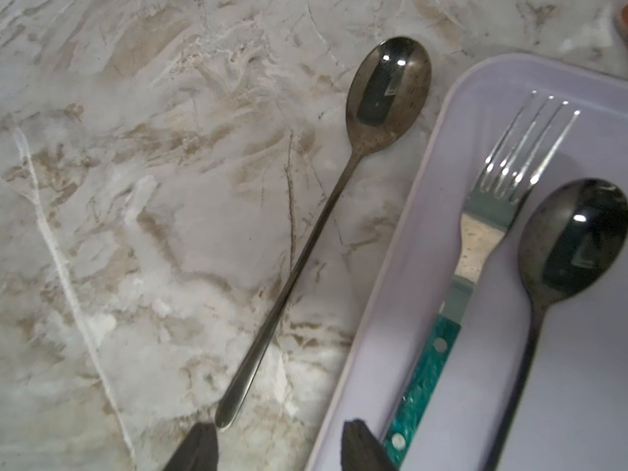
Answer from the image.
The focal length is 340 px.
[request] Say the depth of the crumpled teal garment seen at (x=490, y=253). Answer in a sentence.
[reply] I don't see any crumpled teal garment in this image.
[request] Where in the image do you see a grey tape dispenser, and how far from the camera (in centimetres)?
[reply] I don't see any grey tape dispenser in this image.
[request] Depth reading at the spot at pixel (x=611, y=306)? Answer in a sentence.
[reply] The spot at pixel (x=611, y=306) sits about 17.4 centimetres away.
[request] What depth does the camera see the steel spoon seen at (x=388, y=93) at? Tell me briefly.
[reply] Estimated at 17.9 centimetres.
